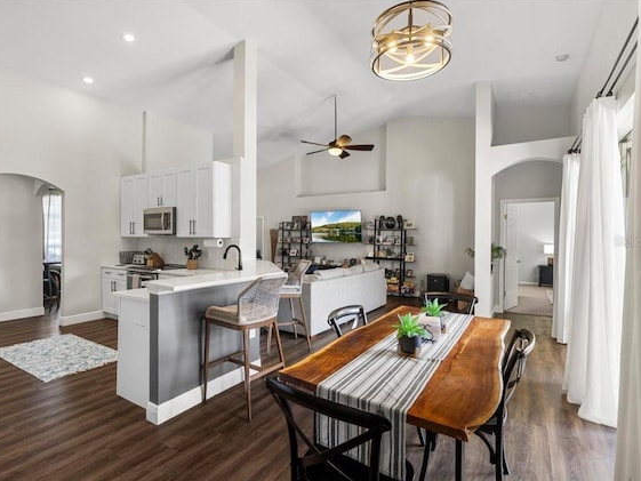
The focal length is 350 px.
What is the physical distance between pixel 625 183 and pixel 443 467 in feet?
9.88

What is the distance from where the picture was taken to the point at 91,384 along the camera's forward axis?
326 centimetres

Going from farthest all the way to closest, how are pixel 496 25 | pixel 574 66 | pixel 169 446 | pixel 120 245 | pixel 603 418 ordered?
1. pixel 120 245
2. pixel 574 66
3. pixel 496 25
4. pixel 603 418
5. pixel 169 446

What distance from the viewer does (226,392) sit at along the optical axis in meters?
3.21

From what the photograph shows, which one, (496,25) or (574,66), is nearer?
(496,25)

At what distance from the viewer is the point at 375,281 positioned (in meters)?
6.71

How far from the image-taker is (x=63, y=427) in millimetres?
2544

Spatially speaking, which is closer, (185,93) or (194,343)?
(194,343)

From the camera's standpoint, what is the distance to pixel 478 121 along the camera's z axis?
5955 millimetres

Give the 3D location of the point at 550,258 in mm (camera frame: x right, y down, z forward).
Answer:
(6282, 502, 9994)

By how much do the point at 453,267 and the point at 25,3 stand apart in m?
8.18

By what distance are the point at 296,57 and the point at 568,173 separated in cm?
407

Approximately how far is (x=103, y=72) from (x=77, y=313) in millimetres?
3664

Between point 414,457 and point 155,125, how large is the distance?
253 inches

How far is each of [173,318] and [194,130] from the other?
522cm

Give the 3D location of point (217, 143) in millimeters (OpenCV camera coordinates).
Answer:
(-2358, -2213, 7970)

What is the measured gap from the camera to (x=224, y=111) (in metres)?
6.47

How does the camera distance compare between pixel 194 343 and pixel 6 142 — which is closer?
pixel 194 343

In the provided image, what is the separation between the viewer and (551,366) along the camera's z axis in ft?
13.4

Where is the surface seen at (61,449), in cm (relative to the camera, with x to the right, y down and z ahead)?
(-174, 140, 230)

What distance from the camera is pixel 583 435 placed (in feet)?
8.76

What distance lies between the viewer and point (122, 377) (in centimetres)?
301

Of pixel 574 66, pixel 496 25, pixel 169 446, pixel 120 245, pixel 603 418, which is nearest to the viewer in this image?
pixel 169 446
